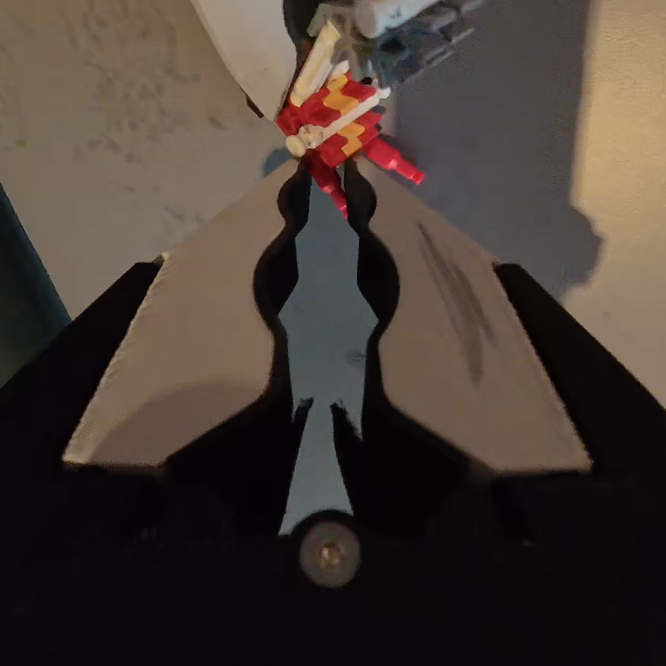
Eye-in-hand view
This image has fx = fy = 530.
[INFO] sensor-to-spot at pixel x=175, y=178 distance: 17.6cm.
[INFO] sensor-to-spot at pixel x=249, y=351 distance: 8.0cm.
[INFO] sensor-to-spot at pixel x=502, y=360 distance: 7.9cm.
